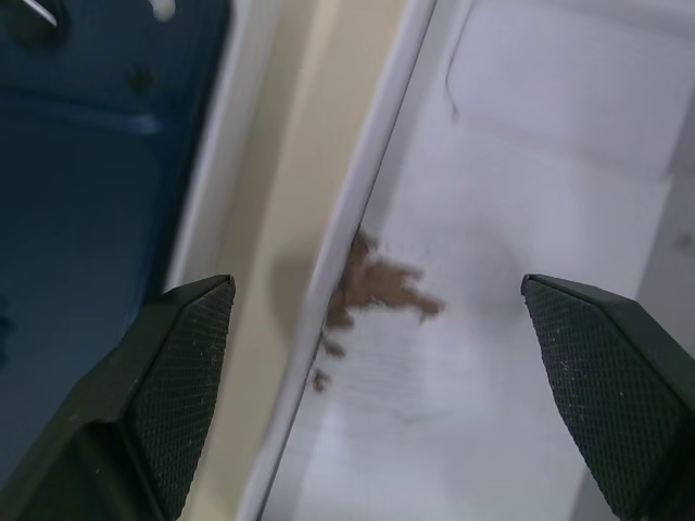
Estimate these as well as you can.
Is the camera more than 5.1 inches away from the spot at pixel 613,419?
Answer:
no
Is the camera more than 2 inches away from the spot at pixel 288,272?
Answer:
yes
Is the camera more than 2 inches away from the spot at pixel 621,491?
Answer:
yes
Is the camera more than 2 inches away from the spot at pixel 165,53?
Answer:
yes
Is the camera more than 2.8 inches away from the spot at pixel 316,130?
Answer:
yes
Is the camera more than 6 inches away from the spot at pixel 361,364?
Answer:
no
